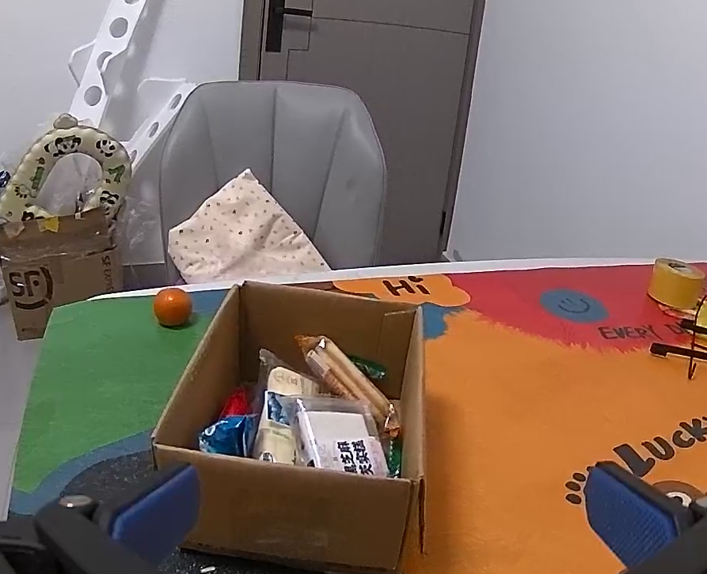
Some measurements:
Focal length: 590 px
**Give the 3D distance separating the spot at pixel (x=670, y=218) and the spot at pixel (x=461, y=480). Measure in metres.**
1.103 m.

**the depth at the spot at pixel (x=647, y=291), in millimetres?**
809 mm.

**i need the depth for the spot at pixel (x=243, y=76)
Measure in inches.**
77.5 in.

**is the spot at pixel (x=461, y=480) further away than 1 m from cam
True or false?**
False.

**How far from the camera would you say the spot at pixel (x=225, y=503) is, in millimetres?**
323 mm.

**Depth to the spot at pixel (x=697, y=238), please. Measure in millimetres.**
1182 mm.

